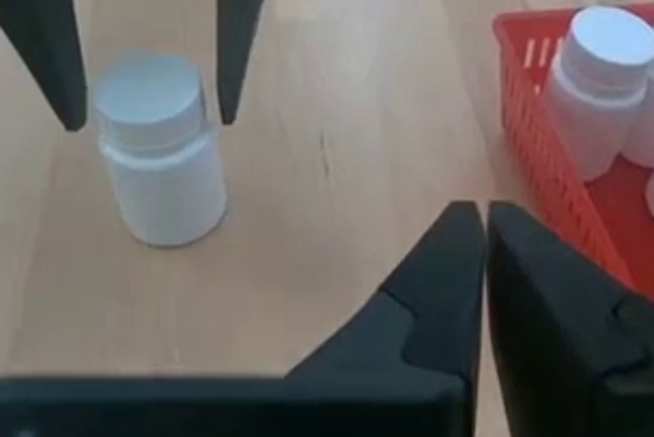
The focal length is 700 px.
How far away from the viewer does the bottle at (160, 151) sit? Answer in a sentence. Answer: It's about 237 millimeters away.
Camera-to-red perforated plastic basket range? Answer in a sentence. Answer: I'd say 246 millimeters.
Give me the width of the bottle at (160, 151), please. Tell me briefly. Answer: Approximately 38 millimeters.
